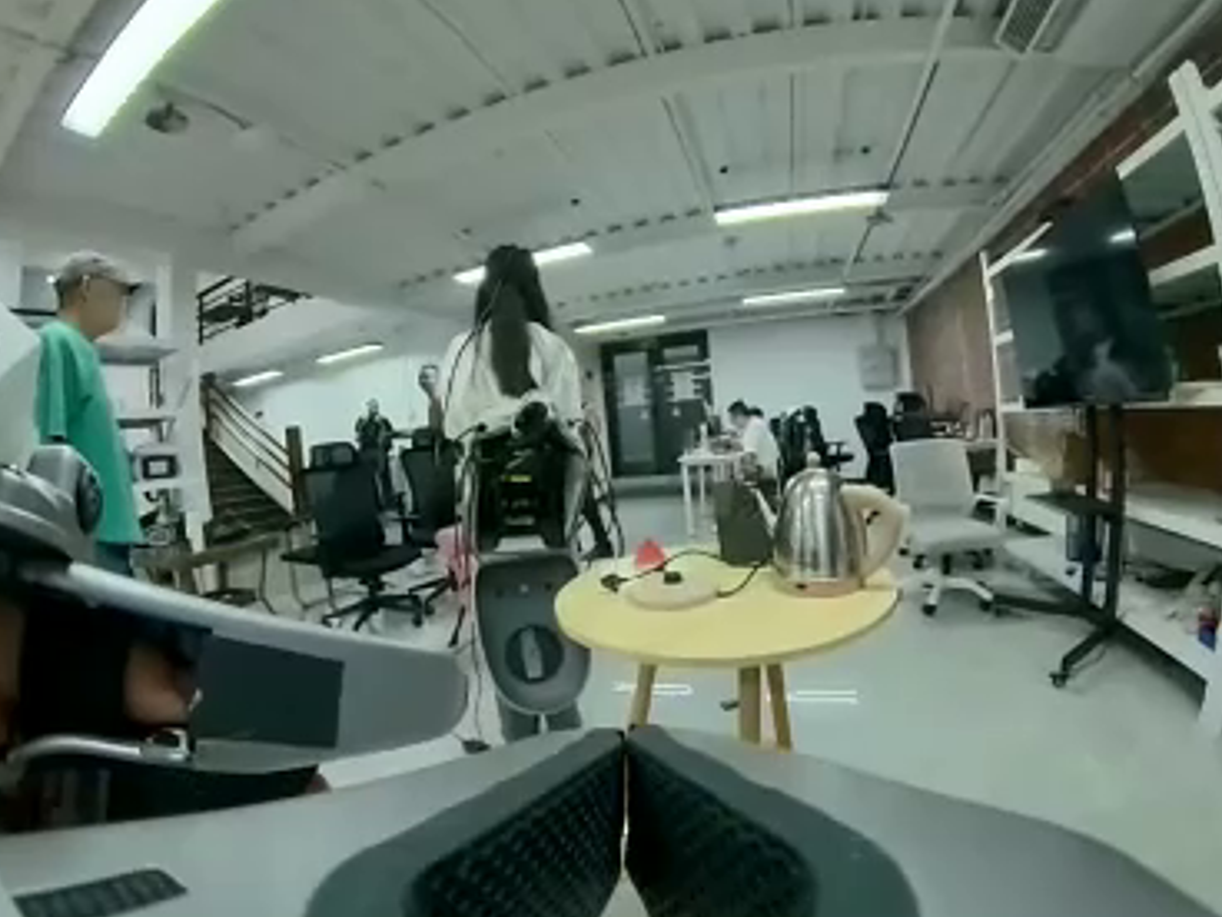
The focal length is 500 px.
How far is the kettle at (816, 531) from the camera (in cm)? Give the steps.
True size ≈ 18.6 cm
Endpoints: (779, 517), (887, 559)
Apparent size = √((887 − 779)² + (559 − 517)²) = 116 px
Distance = focal length × true size / apparent size = 500 × 18.6 / 116 = 80.2 cm
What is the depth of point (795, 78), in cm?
226.6
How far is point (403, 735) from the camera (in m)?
0.109
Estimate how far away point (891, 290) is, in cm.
504.0
